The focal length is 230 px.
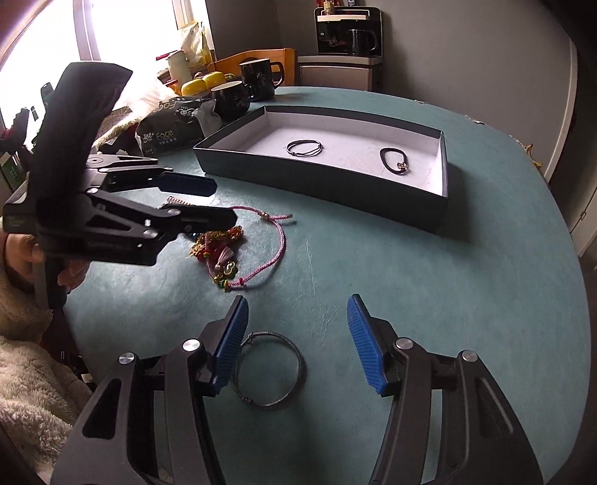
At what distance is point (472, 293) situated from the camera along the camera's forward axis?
0.456 feet

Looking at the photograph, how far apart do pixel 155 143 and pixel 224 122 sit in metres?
0.156

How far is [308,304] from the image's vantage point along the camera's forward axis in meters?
0.154

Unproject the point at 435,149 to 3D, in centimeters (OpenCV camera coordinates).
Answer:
(19.5, -13.3, 25.6)

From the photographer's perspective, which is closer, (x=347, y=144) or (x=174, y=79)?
(x=347, y=144)

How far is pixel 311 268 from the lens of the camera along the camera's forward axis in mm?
174

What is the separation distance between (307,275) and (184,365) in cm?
11.9

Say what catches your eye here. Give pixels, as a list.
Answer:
- thin wire bangle (270, 369)

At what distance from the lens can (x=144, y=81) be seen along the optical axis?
31.4 centimetres

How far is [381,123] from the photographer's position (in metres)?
0.278

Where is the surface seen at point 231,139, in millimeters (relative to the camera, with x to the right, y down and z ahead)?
(-95, -158, 310)

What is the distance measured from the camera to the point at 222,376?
6.9 cm

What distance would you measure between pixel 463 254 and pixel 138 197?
40.8 centimetres

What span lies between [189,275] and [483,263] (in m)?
0.261

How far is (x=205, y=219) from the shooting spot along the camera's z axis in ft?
0.466

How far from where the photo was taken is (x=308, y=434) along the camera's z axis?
9.8 centimetres

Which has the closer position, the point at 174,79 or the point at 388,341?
the point at 388,341

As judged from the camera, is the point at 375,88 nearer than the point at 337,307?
No
